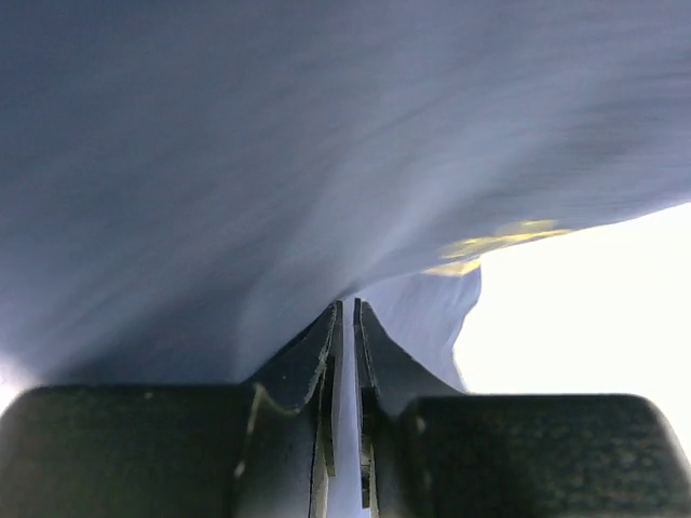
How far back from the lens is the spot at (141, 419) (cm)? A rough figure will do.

About 3 cm.

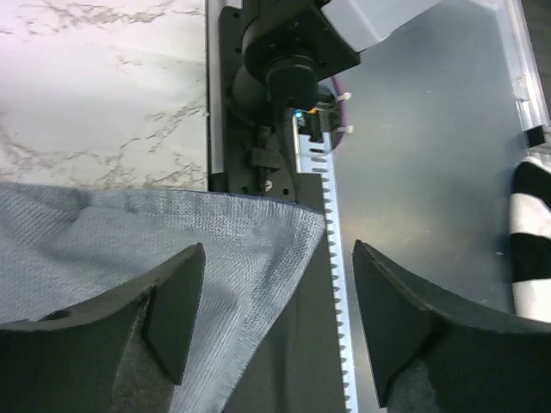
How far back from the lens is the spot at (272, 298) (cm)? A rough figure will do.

About 28 cm.

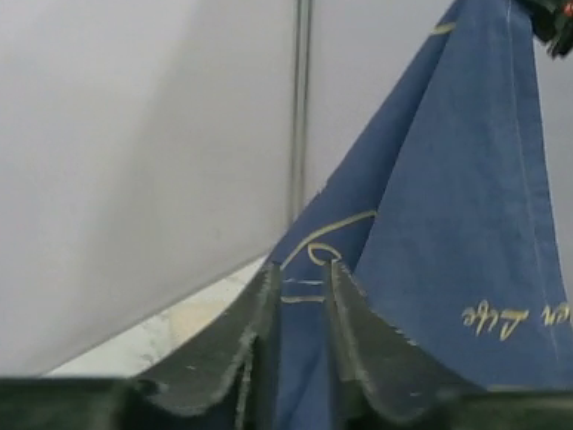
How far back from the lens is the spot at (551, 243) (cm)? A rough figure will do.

About 42 cm.

